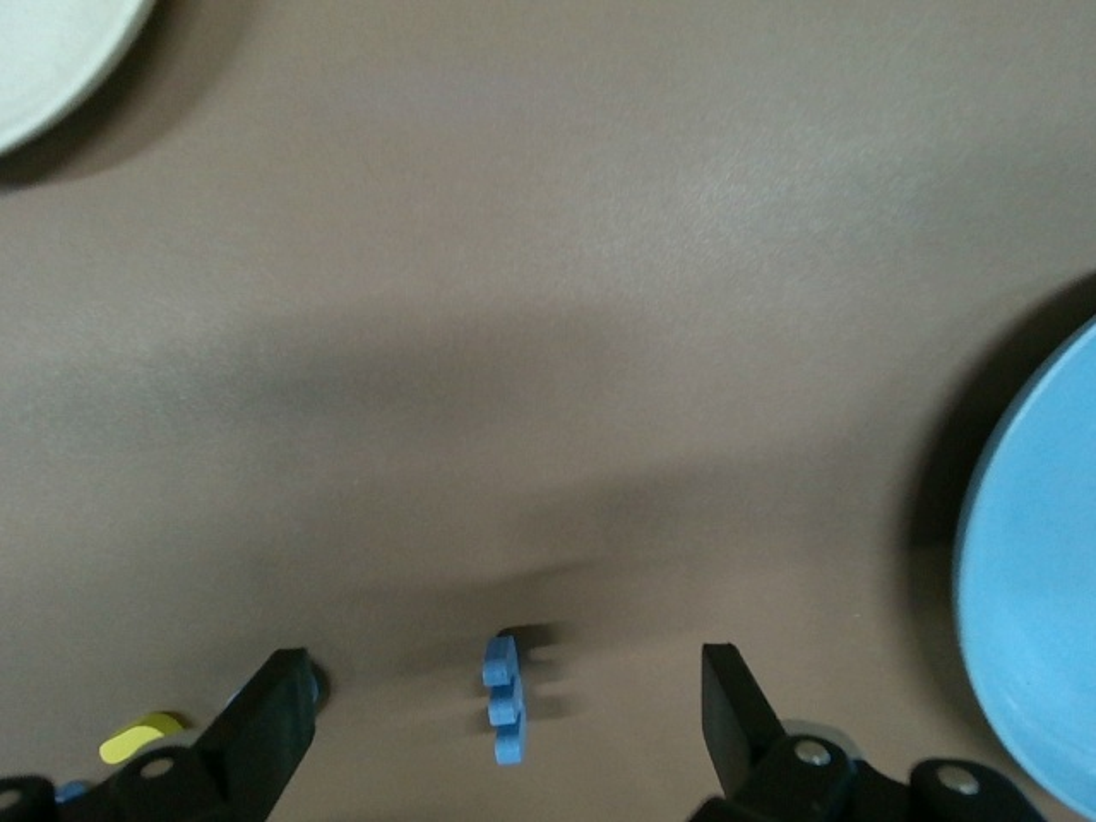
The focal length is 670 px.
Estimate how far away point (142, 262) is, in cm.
20.3
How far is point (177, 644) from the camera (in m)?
0.226
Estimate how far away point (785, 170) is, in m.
0.199
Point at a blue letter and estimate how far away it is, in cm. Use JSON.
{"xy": [504, 696], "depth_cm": 20.8}
